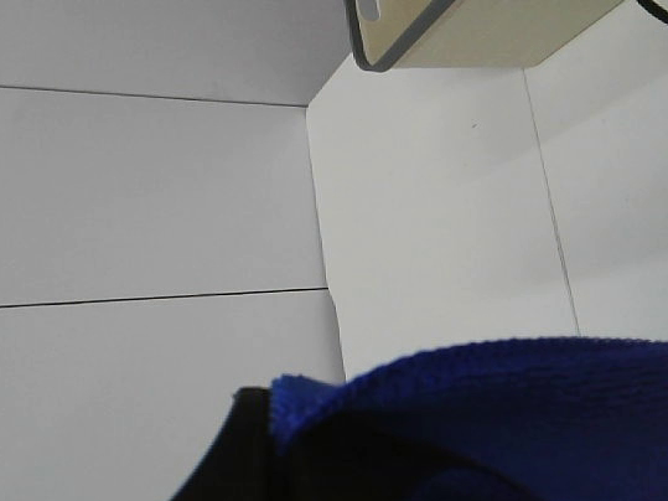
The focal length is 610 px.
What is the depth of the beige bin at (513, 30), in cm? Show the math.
True size ~ 23.0 cm
Edges: (351, 35), (576, 35)
Size in pixels = 576 - 351 = 225 px
Depth = focal length * true size / size in pixels = 610 * 23.0 / 225 = 62.4 cm
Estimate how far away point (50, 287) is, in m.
1.012
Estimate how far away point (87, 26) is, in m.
1.126
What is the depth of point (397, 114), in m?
0.972
